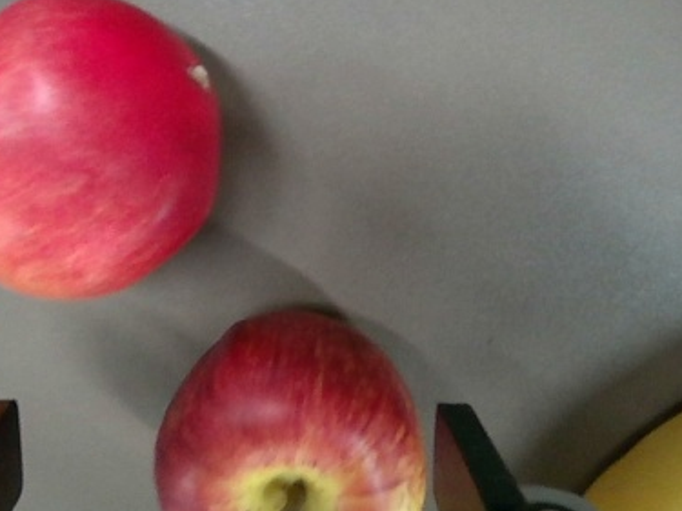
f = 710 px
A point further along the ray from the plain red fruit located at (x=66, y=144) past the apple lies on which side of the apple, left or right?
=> right
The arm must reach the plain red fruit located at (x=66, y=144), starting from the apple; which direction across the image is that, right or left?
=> left
